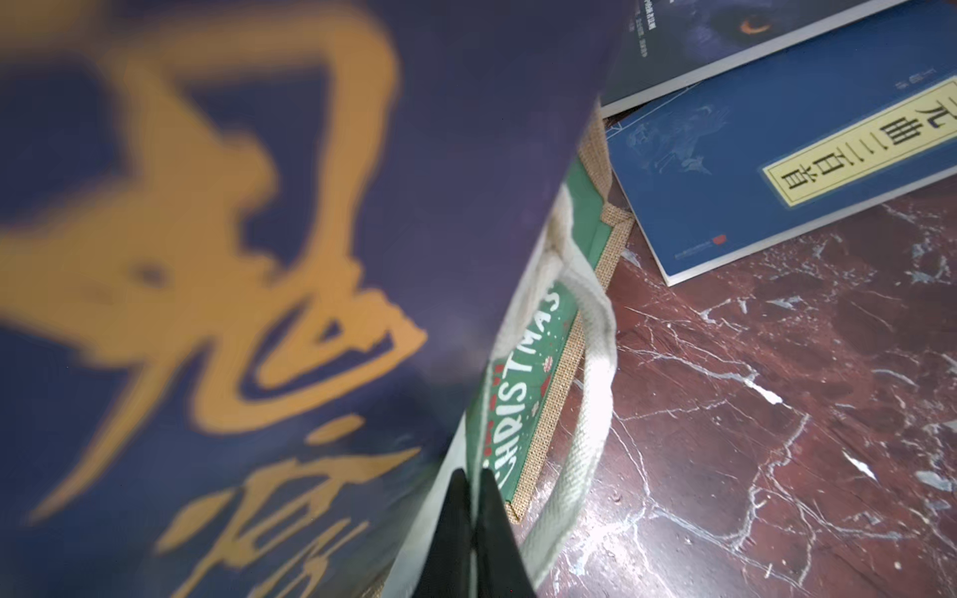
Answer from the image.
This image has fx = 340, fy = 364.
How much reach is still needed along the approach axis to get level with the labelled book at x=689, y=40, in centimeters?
23.5
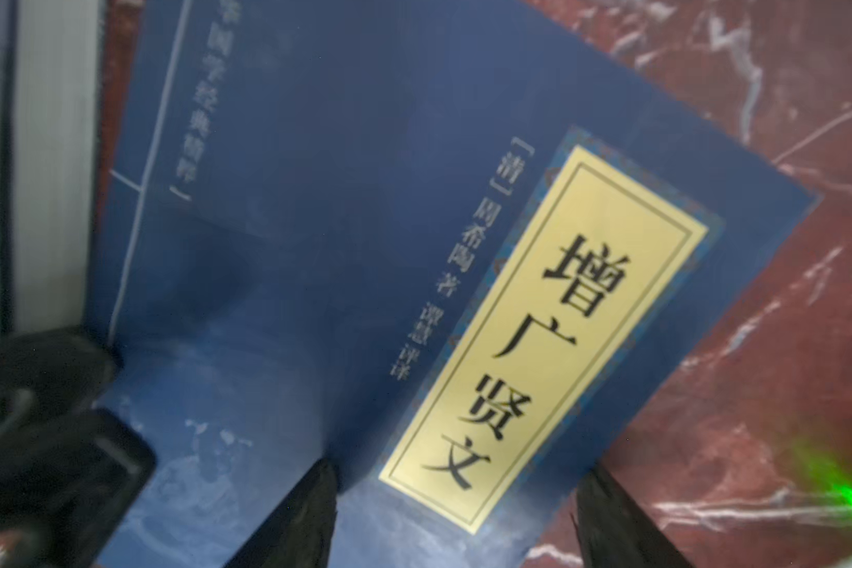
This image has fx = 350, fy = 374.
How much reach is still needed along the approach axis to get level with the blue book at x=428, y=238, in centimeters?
1.3
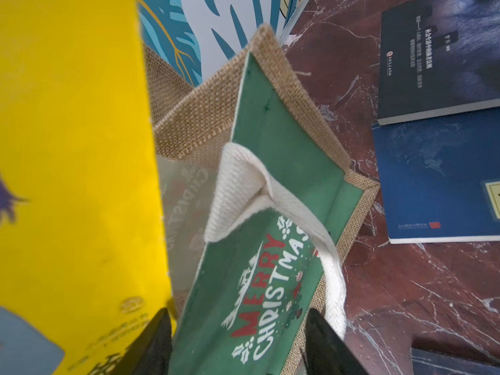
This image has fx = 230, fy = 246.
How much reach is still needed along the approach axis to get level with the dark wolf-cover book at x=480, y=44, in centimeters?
19.7
